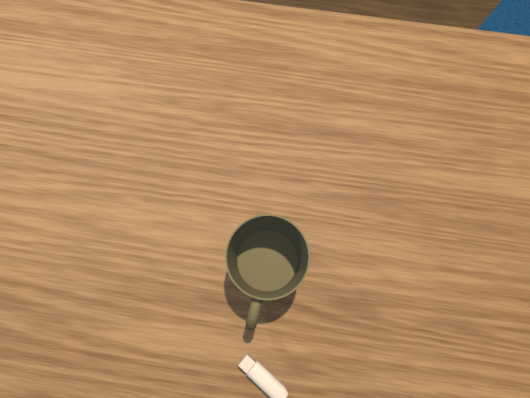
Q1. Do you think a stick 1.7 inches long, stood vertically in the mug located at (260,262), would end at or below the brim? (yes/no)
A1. yes

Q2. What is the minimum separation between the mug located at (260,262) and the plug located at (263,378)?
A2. ~1.3 inches

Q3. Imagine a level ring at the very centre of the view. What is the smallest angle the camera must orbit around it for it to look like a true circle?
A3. ~14 deg

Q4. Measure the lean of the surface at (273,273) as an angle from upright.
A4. ~90 deg

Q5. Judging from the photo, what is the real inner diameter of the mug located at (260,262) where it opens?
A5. ~2.8 inches

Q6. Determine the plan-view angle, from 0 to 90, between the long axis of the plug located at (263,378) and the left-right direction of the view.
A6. ~41 deg

